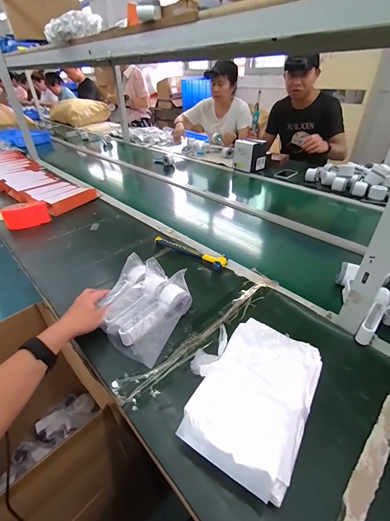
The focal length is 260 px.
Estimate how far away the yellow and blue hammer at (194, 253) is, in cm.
76.5
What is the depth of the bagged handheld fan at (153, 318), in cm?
53.2
